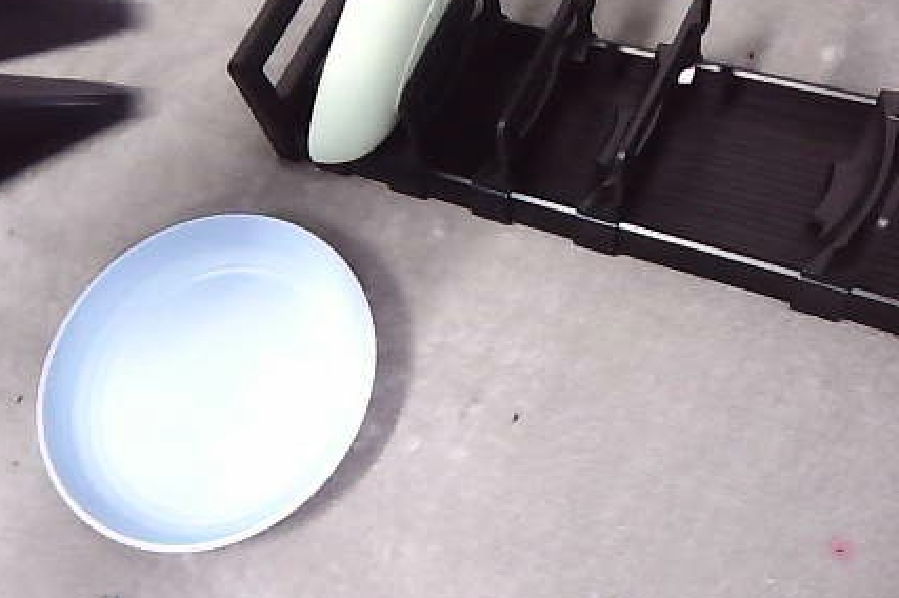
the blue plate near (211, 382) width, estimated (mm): 198
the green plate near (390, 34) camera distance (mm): 419
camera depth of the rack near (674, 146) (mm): 501
